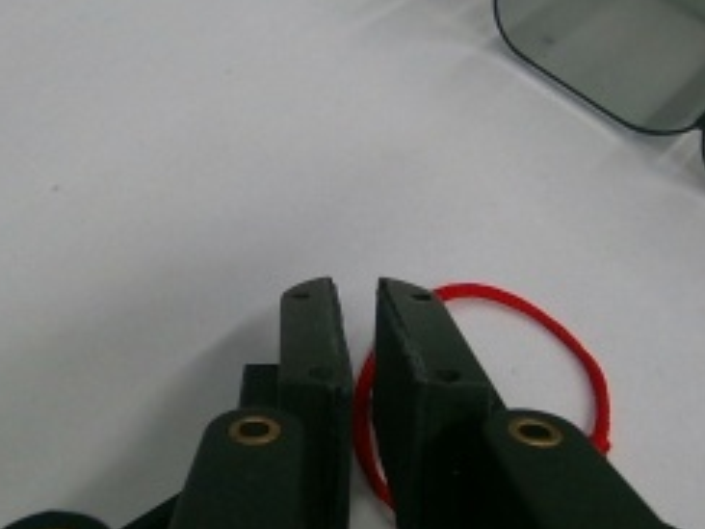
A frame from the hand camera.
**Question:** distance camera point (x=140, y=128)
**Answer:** Roughly 0.142 m

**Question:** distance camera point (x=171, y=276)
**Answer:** Roughly 0.123 m

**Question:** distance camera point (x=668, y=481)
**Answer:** Roughly 0.117 m

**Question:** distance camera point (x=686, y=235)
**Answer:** Roughly 0.151 m

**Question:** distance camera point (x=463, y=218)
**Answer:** Roughly 0.143 m

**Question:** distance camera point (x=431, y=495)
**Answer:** Roughly 0.075 m

